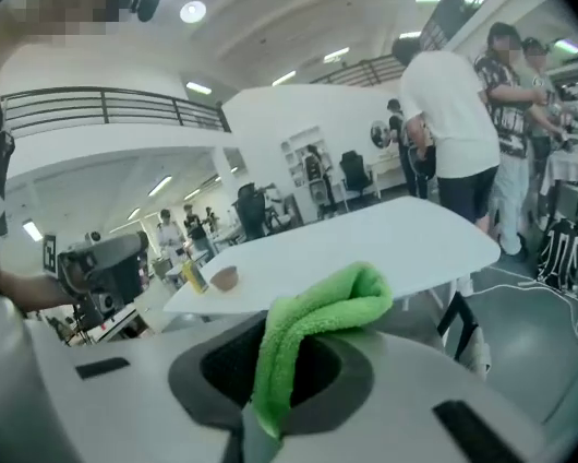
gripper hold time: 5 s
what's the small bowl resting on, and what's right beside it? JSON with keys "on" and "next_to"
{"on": "white table", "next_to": "yellow bottle-like object"}

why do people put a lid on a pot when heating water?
To trap heat so it boils faster

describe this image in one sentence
A wrist-type camera view of a gripper with a green cloth in front of a white table, in a busy indoor workspace with people standing around and a railed upper level.

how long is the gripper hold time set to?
The gripper hold time is 5 s.

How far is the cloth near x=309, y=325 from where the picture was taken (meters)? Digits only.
0.08

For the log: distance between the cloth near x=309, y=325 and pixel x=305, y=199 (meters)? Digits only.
3.47

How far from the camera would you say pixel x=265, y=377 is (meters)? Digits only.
0.07

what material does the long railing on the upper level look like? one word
Metal

